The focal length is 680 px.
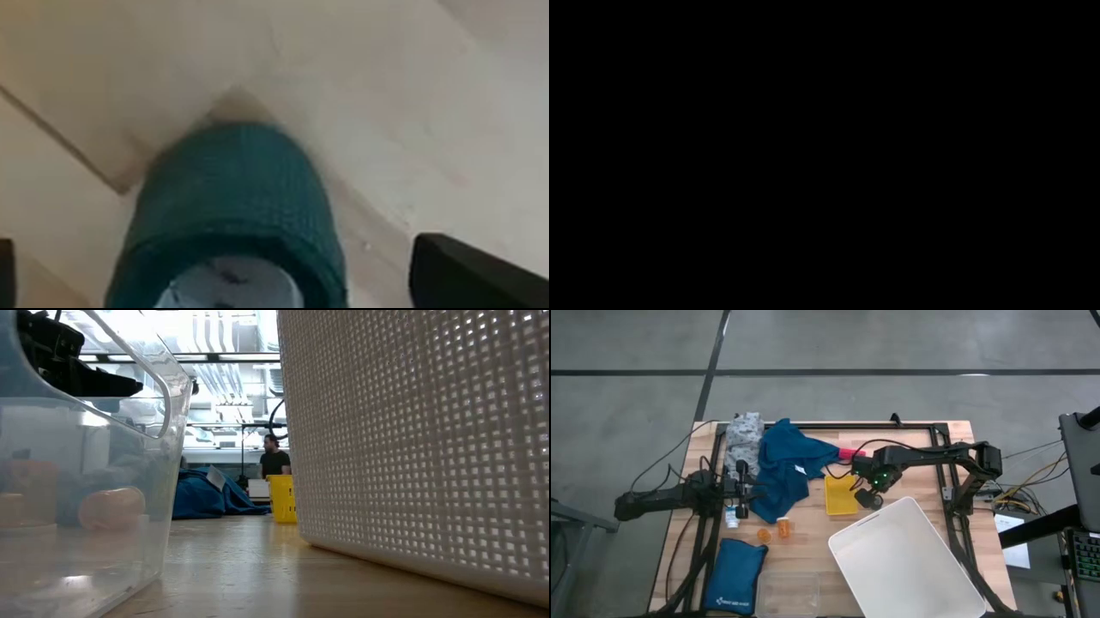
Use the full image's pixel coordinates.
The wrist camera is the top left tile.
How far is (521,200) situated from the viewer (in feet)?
0.59

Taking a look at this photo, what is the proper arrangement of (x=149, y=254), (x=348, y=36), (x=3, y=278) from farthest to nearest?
(x=348, y=36) > (x=149, y=254) > (x=3, y=278)

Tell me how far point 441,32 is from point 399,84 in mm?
15

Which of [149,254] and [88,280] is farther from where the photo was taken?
[88,280]

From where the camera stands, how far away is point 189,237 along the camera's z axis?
12.1 centimetres

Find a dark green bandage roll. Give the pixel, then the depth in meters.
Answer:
(227, 300), 0.143 meters

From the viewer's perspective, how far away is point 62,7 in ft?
0.51

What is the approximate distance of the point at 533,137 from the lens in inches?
6.82

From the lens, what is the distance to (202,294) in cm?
14.4

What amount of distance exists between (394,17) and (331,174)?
0.04m

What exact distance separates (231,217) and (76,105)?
6.5 cm

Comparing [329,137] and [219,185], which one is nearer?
[219,185]

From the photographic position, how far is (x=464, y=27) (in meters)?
0.16

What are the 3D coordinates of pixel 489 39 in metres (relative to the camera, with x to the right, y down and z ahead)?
(0.047, -0.026, 0.164)

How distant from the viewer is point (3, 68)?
0.531 feet

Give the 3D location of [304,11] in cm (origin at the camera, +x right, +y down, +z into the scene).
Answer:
(0.6, -3.3, 15.9)

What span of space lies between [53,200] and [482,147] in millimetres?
109

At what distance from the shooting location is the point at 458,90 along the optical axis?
16.8 centimetres
